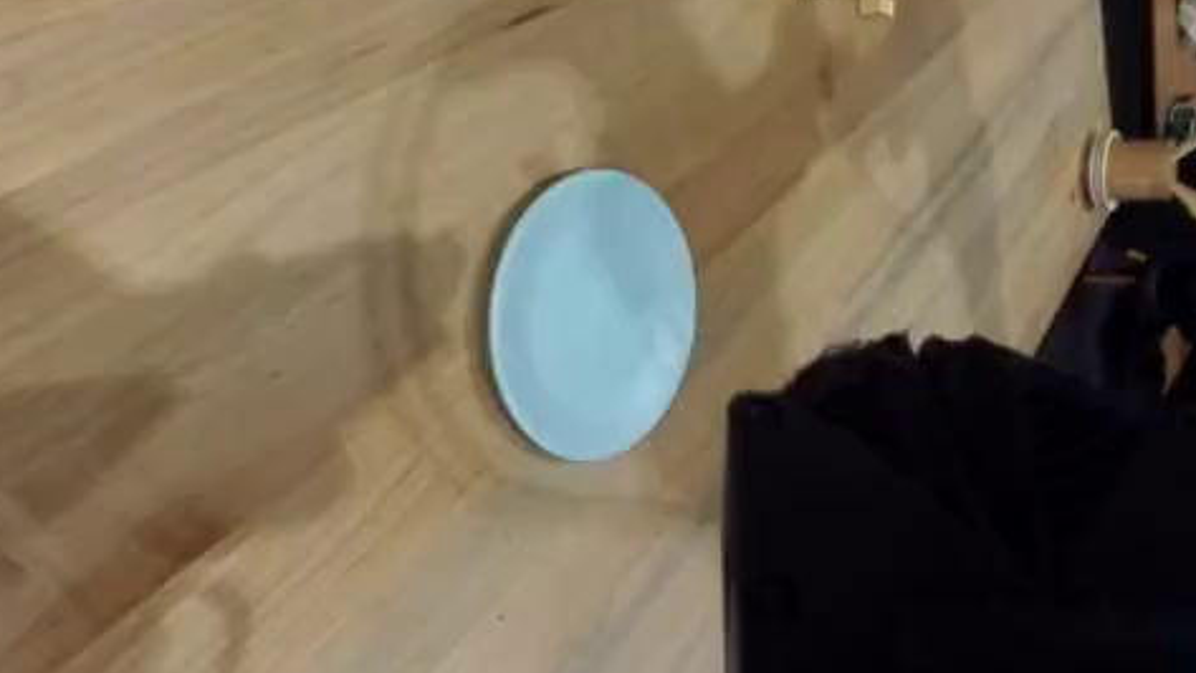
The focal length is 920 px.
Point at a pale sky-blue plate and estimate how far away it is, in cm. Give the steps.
Position in the image: (590, 320)
Edge pixels: (591, 170), (591, 459)
Apparent size = 459 - 170 = 289 px
Physical size ≈ 11.4 cm
Distance = focal length × physical size / apparent size = 920 × 11.4 / 289 = 36.3 cm
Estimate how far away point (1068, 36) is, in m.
0.851
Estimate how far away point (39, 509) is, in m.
0.223
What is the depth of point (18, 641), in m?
0.221
